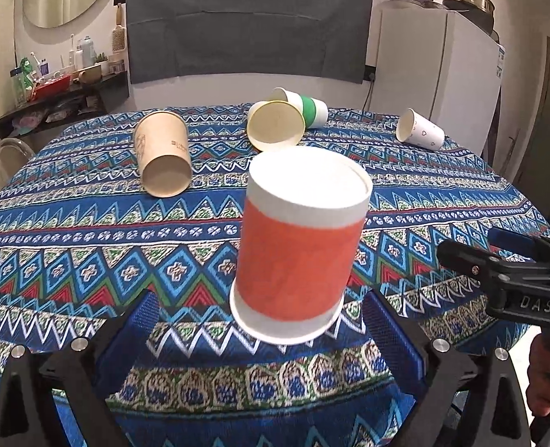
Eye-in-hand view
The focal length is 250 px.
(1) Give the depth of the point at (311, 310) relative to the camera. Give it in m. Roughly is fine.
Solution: 0.12 m
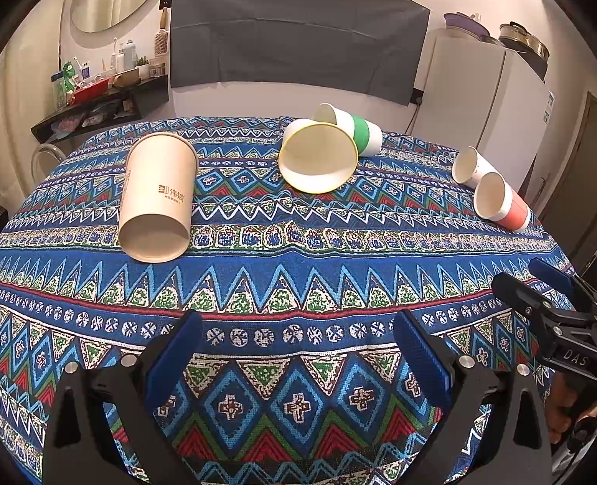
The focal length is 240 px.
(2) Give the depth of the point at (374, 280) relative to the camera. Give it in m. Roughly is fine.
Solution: 0.17 m
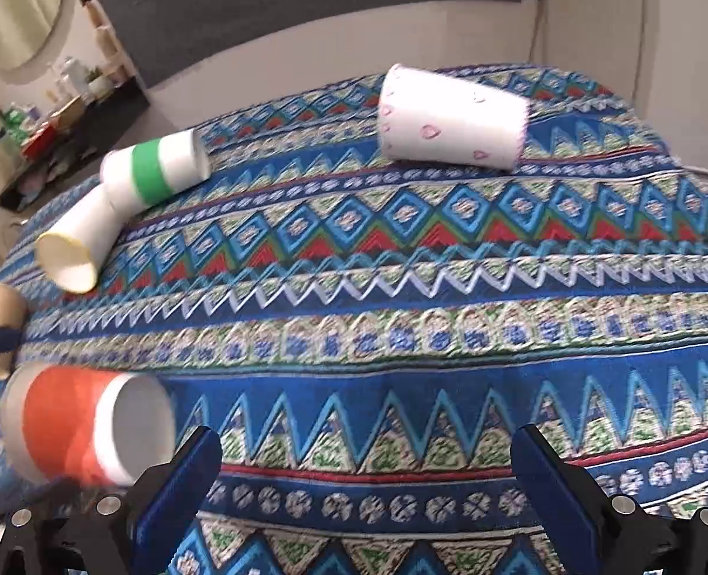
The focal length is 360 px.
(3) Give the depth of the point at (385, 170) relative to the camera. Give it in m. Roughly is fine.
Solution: 0.25 m
